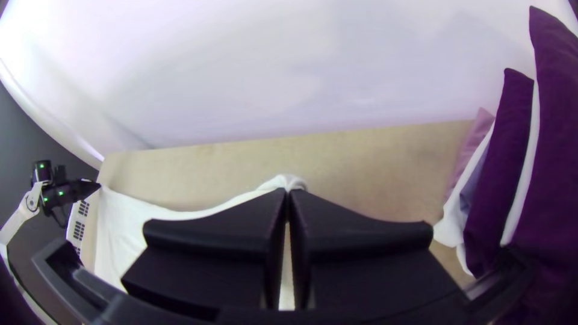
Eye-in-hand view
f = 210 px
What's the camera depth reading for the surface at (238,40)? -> 24.6 cm
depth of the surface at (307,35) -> 22.9 cm
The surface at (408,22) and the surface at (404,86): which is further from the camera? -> the surface at (404,86)
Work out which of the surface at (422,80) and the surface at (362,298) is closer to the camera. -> the surface at (362,298)
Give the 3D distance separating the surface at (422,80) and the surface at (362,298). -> 29.9 cm
